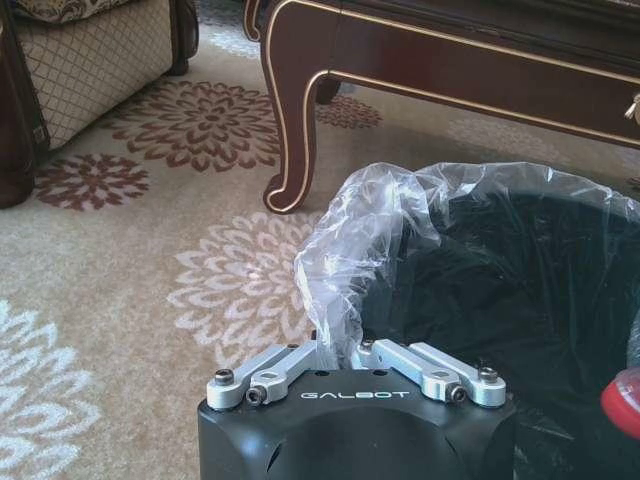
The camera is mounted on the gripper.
What's the z-distance of the point at 298,331 from the camera?
Options: 1196 millimetres | 632 millimetres | 2265 millimetres | 4290 millimetres
632 millimetres
Find out if the point at 132,406 is farther than 840 millimetres from the camera
Options: Yes | No
No
Does the point at 88,174 fall at a range of less than 480 millimetres from the camera?
Options: Yes | No
No
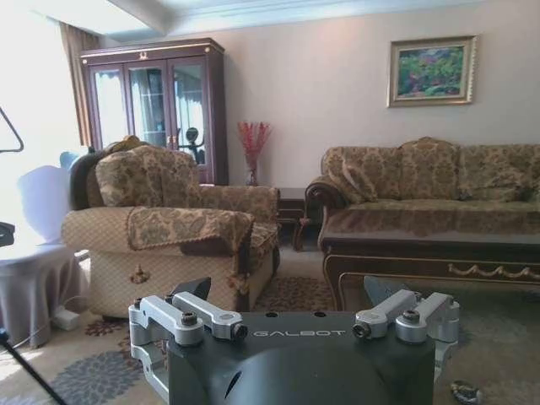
What's the z-distance of the table @ 430,246 from the camera?
Options: 866 millimetres | 5406 millimetres | 1595 millimetres | 2937 millimetres
1595 millimetres
Find out if the point at 445,275 is farther than 2000 millimetres from the camera
Options: No | Yes
No
Does the point at 314,115 fall at a range of less than 2000 millimetres from the camera?
Options: Yes | No
No
